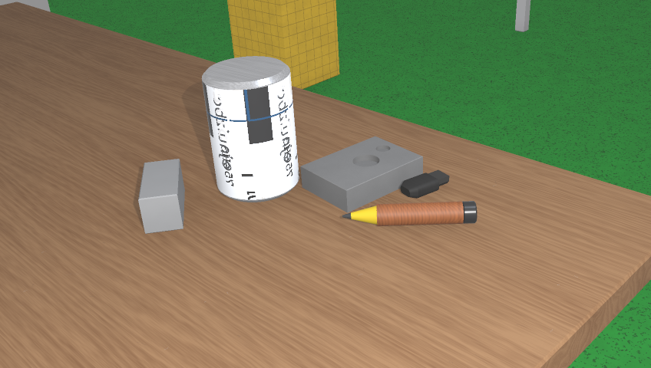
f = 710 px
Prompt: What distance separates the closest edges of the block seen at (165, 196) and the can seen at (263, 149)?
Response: 1.2 inches

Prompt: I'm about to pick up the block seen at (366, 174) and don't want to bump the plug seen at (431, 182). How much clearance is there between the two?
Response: 0.2 inches

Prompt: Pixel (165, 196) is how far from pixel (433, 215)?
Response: 8.4 inches

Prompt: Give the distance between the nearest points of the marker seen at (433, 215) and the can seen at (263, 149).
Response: 2.8 inches

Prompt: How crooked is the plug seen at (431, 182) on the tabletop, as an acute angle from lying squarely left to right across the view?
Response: 32 deg

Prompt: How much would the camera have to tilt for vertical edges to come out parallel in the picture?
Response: 28 deg

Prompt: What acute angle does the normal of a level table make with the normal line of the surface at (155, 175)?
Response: 0 deg

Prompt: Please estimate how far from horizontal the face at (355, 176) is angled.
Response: 0 deg

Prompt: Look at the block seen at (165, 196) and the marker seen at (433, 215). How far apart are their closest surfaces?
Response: 5.2 inches

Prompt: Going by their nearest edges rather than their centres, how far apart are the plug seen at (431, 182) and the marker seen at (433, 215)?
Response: 1.1 inches

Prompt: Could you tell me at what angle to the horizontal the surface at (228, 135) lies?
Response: 90 deg

